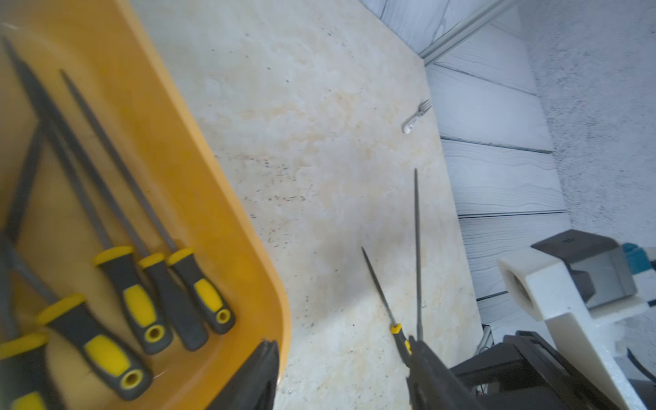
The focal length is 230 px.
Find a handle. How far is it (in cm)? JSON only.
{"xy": [215, 309], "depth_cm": 15.1}
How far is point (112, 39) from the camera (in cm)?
11.6
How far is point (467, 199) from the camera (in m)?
0.645
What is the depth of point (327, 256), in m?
0.261
